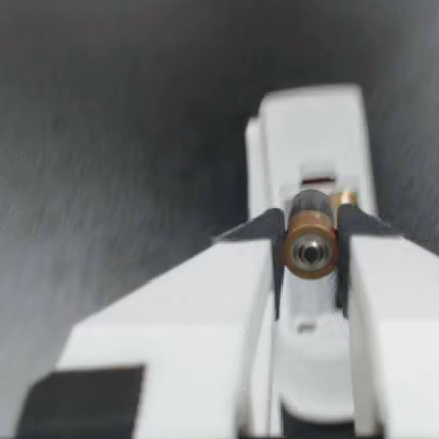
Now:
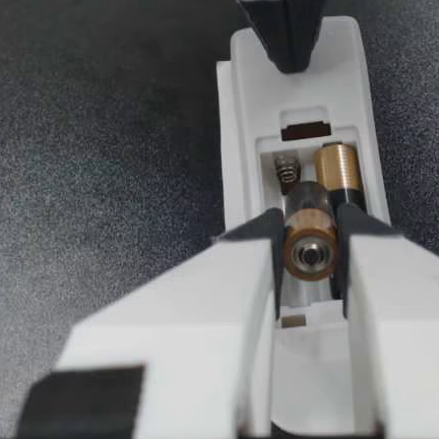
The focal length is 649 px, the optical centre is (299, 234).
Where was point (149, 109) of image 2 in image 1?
[193, 160]
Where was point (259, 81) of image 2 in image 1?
[283, 143]
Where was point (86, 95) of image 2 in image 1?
[143, 148]
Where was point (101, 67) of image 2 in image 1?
[154, 126]
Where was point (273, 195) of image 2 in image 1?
hidden
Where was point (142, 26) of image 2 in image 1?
[187, 95]
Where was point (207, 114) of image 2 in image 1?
[239, 165]
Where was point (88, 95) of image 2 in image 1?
[145, 148]
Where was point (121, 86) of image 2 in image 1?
[171, 142]
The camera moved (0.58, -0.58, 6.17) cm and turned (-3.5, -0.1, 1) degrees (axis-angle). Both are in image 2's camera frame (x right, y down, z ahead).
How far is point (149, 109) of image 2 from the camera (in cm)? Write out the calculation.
In image 1: (193, 160)
Lens distortion: small
With the camera's turn undone = (193, 160) rotated by (3.5, 0.1, -1) degrees = (192, 121)
Shift in x = 192 - 149 = 43 px
Pixels from centre = 192 - 299 = -107 px
Depth = (focal length · move right - pixels from centre · move ahead) / shift = (649 · 0.58 - (-107) · 6.17) / 43 = (376.42 - (-660.19)) / 43 = 1036.61 / 43 = 24.1 cm
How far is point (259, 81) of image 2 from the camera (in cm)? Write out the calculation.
In image 1: (283, 143)
Lens distortion: small
With the camera's turn undone = (283, 143) rotated by (3.5, 0.1, -1) degrees = (282, 102)
Shift in x = 282 - 259 = 23 px
Pixels from centre = 282 - 299 = -17 px
Depth = (focal length · move right - pixels from centre · move ahead) / shift = (649 · 0.58 - (-17) · 6.17) / 23 = (376.42 - (-104.89)) / 23 = 481.31 / 23 = 20.9 cm
